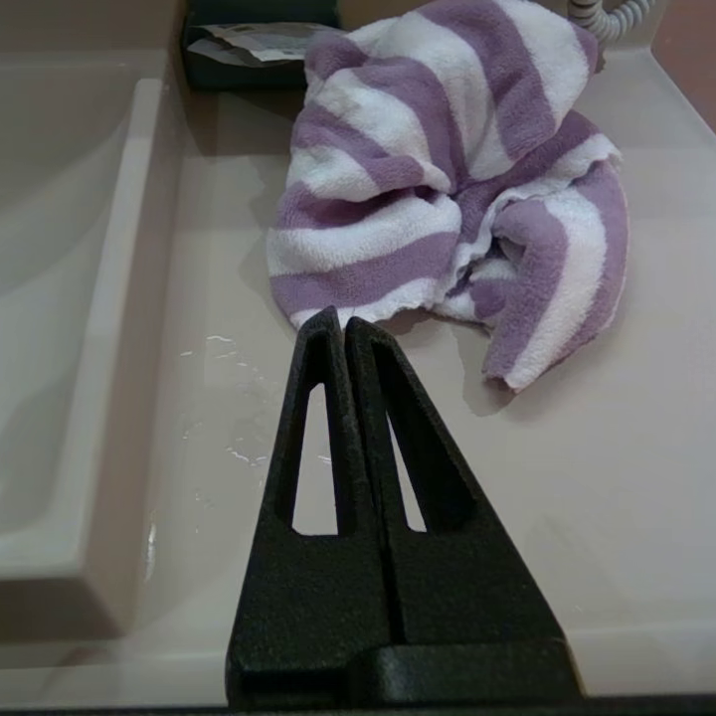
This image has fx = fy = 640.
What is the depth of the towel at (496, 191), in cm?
30.9
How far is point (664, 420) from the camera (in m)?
0.283
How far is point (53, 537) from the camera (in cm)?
20.0
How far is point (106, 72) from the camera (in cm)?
37.3
